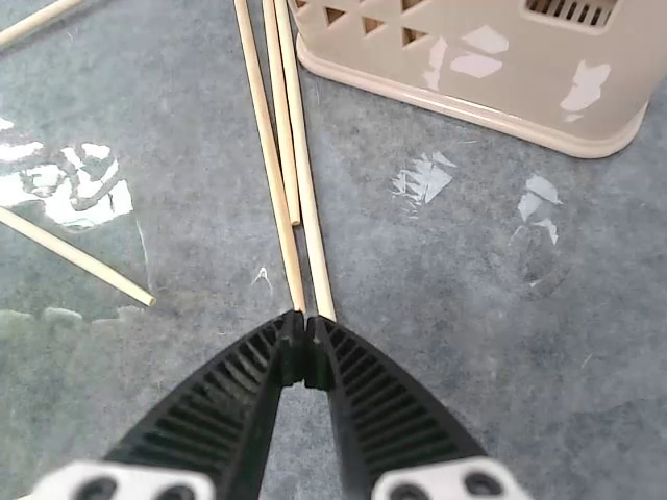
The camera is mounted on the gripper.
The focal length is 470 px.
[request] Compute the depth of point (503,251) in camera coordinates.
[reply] 0.175 metres
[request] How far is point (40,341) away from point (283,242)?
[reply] 0.107 metres
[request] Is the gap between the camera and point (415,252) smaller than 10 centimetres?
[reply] no
